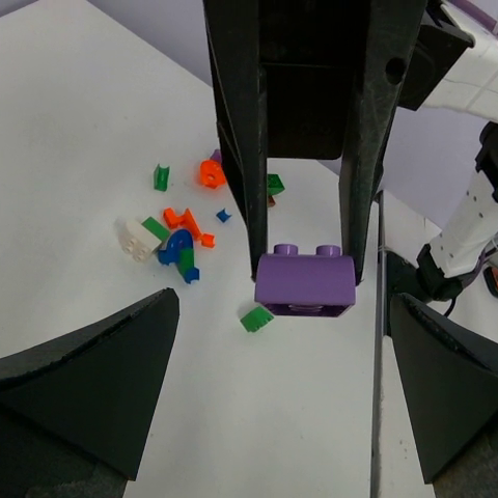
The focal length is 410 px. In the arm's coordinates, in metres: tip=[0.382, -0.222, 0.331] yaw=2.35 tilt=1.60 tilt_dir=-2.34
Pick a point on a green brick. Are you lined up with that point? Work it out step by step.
Green brick: pixel (150, 223)
Going straight down, the gripper lands at: (282, 299)
Error right in the picture ≈ -0.031 m
Error up in the picture ≈ 0.259 m
Picture right, in the arm's axes = (cos(yaw), sin(yaw)) = (cos(2.35), sin(2.35)) = (-0.703, 0.711)
Picture up, in the arm's axes = (-sin(yaw), cos(yaw)) = (-0.711, -0.703)
Move = error right × picture right + error up × picture up = -0.031 × (-0.703, 0.711) + 0.259 × (-0.711, -0.703) = (-0.162, -0.204) m
New position = tip + move = (0.382, -0.222) + (-0.162, -0.204) = (0.220, -0.426) m
Distance to move = √((-0.162)² + (-0.204)²) = 0.260 m
Lined up (within 0.02 m)? 0.260 ≥ 0.02, so no
